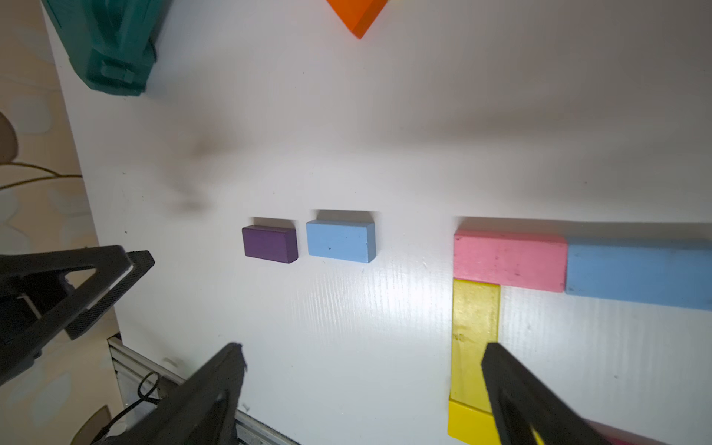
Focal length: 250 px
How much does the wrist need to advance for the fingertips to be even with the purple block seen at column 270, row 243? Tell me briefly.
14.1 cm in the pointing direction.

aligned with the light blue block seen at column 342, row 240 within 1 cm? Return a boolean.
False

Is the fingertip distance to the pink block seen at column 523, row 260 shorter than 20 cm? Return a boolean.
True

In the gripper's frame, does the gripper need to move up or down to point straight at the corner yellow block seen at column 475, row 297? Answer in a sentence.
Move the gripper down.

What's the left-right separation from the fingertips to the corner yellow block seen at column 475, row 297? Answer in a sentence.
It comes to 7.8 cm to the right.

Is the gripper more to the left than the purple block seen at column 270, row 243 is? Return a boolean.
False

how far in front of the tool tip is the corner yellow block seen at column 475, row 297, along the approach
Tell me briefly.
6.6 cm or so.

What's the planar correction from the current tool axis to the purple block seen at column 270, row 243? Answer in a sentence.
Move the gripper 8.5 cm to the left and 3.7 cm down.

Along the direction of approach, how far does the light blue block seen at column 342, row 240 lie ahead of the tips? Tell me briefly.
11.3 cm more.

